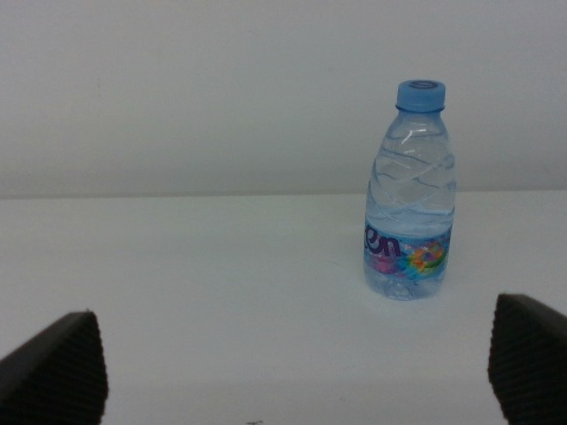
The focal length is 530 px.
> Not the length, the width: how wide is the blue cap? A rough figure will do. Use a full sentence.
To fit around the blue cap, the fingers should spread 0.03 metres.
